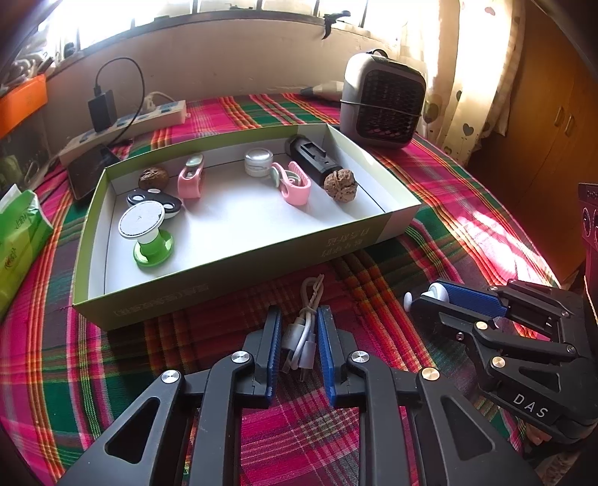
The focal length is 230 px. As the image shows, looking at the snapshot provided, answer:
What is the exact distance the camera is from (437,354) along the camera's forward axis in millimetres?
122

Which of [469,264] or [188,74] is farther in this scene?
[188,74]

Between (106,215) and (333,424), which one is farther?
(106,215)

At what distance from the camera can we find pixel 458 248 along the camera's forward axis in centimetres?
18.7

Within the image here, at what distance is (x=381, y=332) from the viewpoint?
130 mm

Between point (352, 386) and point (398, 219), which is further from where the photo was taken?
point (398, 219)

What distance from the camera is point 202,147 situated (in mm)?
187

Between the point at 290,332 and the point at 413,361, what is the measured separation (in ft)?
0.261

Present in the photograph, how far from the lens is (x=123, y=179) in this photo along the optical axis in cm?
16.5

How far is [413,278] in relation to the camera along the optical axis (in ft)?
0.515

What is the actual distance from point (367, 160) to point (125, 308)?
219 mm

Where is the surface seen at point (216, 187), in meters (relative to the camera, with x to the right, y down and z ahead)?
(-0.074, -0.060, 0.190)

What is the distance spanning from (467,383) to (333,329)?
11.5cm

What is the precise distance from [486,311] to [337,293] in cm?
10.5

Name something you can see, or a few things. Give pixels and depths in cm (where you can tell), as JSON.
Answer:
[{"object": "green-footed stand", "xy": [149, 239], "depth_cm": 12.4}, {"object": "green box", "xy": [232, 269], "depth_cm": 11.4}, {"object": "green tissue pack", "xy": [18, 239]}, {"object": "power strip", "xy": [123, 123], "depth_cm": 24.4}, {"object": "grey fan heater", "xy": [381, 100], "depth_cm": 22.8}, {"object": "phone", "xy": [89, 168]}]

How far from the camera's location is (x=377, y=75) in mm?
202

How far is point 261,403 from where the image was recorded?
66 millimetres

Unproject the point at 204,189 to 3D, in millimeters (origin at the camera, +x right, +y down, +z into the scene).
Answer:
(-84, -58, 187)
